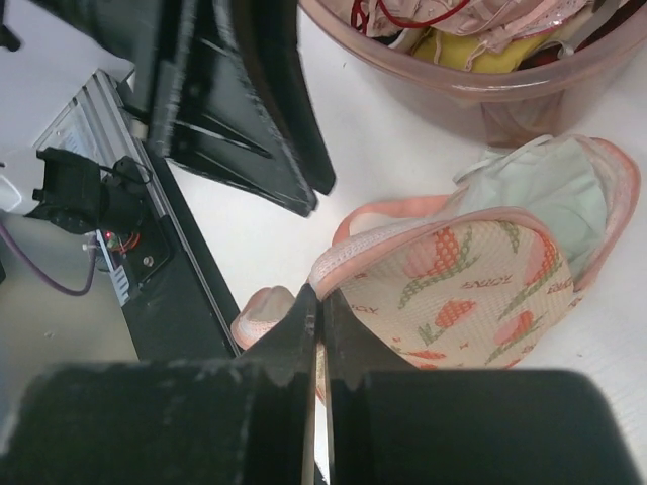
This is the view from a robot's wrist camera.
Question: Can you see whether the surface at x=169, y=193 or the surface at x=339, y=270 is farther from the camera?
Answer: the surface at x=169, y=193

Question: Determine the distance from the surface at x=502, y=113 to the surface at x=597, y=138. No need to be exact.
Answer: ~7 centimeters

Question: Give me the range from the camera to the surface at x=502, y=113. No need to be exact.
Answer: ~34 centimeters

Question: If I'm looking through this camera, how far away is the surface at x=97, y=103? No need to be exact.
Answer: ~67 centimeters

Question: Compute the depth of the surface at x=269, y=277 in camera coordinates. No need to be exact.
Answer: ~46 centimeters

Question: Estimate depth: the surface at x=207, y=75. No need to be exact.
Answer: ~18 centimeters

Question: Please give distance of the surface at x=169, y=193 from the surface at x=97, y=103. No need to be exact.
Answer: ~27 centimeters

